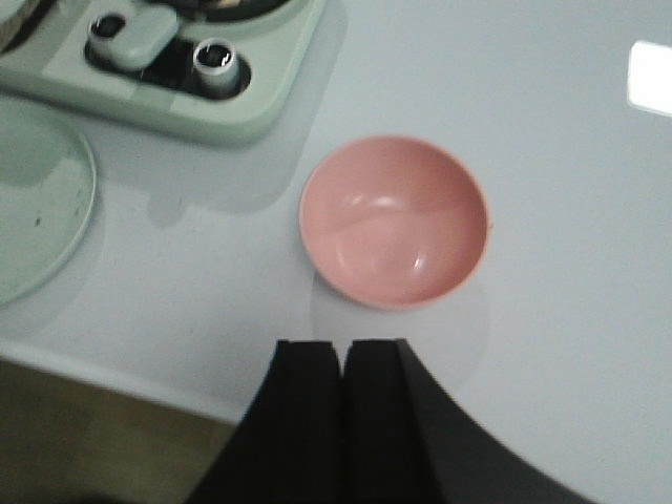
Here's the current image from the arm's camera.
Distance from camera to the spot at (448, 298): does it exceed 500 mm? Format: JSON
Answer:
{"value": false}
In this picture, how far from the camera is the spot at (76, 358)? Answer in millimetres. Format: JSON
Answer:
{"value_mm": 369}
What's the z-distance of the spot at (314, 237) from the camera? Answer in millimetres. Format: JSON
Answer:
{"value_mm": 389}
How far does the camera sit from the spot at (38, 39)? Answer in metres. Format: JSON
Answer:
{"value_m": 0.417}
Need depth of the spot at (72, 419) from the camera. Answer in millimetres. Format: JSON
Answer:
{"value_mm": 1069}
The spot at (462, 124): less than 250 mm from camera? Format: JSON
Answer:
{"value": false}
